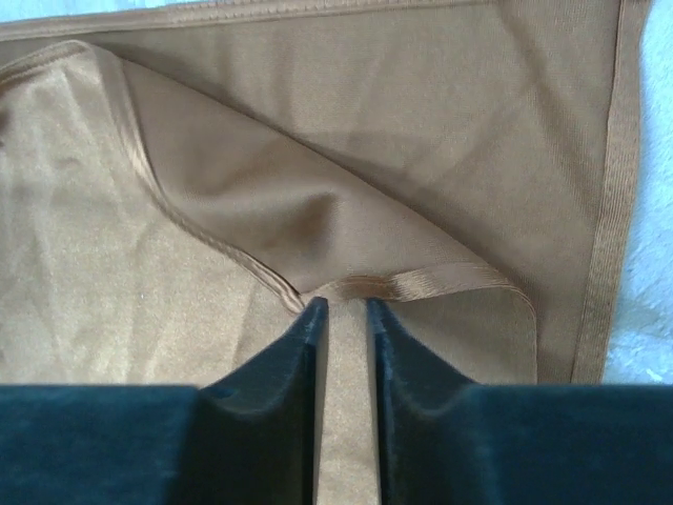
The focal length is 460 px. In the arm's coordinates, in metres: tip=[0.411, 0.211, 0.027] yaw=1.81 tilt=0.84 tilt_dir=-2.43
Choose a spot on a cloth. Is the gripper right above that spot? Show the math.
Cloth: at (183, 167)
Where the gripper would land: (360, 299)
Gap right in the image ≈ -0.074 m
Gap up in the image ≈ 0.046 m
Image right, in the arm's axes = (cos(yaw), sin(yaw)) = (cos(1.81), sin(1.81)) = (-0.237, 0.972)
Image up, in the arm's axes = (-sin(yaw), cos(yaw)) = (-0.972, -0.237)
Move = gap right × image right + gap up × image up = -0.074 × (-0.237, 0.972) + 0.046 × (-0.972, -0.237) = (-0.027, -0.083) m
New position = tip + move = (0.411, 0.211) + (-0.027, -0.083) = (0.384, 0.128) m
Length of the move = √((-0.027)² + (-0.083)²) = 0.087 m
Lined up (within 0.02 m)? 0.087 ≥ 0.02, so no
